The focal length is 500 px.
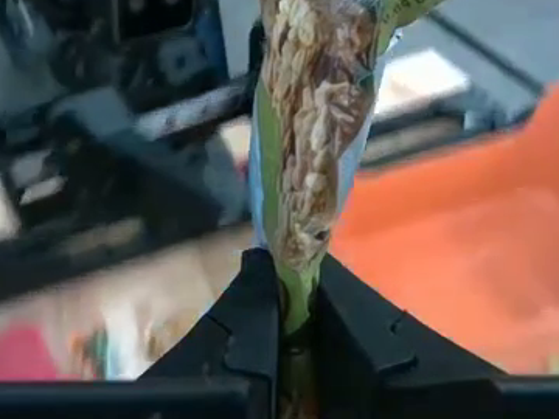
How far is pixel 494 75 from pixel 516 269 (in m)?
1.846

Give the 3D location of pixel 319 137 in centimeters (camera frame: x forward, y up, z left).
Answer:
(8.2, 1.2, -0.6)

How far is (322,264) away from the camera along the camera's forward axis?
0.326 ft

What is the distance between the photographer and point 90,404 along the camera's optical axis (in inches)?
1.35

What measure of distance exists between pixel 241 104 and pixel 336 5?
0.187m

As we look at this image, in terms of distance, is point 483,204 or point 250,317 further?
point 483,204

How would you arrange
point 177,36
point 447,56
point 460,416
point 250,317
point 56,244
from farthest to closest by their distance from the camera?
point 447,56
point 56,244
point 177,36
point 250,317
point 460,416

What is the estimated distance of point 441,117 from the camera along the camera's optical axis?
1.885ft

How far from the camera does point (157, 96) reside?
0.793ft

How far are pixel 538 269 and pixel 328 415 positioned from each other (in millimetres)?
421

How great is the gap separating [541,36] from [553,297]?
7.216ft

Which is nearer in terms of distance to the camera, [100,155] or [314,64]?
[314,64]

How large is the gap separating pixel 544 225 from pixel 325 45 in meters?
0.465

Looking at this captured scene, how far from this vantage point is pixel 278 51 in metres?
0.087

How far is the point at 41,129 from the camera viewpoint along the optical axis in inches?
8.07

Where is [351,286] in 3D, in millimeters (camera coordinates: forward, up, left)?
(88, -13, -12)

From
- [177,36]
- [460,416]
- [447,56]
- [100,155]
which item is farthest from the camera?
[447,56]

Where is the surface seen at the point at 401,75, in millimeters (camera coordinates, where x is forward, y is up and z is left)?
(655, 174, -156)

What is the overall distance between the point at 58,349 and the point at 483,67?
210.5 centimetres

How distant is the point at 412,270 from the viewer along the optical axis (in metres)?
0.454

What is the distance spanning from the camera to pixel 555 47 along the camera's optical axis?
2.175 meters

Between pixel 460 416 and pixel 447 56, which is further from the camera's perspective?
pixel 447 56

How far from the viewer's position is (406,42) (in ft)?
7.504
